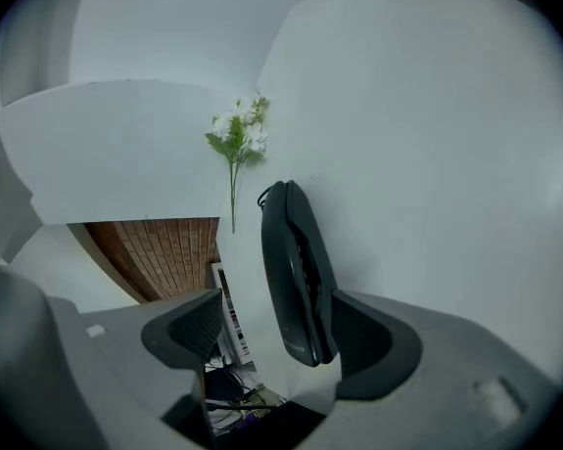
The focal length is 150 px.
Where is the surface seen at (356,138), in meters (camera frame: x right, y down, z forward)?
(0.085, -0.097, 0.142)

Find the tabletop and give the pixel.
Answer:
[437,166]

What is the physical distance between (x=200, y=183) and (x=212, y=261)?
0.813 meters

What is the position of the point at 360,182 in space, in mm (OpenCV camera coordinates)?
(86, -46, 146)

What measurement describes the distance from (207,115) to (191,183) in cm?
19.2

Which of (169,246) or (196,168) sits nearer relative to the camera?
(196,168)

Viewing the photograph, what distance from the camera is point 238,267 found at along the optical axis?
1.340 ft

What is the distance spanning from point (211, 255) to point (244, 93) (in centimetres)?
97.1

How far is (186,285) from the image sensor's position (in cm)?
115.2

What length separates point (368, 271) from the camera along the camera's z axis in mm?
145

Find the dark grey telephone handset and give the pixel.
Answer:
[299,275]

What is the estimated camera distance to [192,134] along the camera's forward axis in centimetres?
28.3

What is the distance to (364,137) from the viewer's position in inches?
5.30

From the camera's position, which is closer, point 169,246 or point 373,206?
point 373,206

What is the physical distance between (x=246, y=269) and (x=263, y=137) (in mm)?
312

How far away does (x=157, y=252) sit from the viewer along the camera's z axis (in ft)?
2.327

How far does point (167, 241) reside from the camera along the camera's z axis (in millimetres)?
690

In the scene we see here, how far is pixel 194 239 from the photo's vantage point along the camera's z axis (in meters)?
0.780

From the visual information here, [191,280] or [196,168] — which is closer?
[196,168]
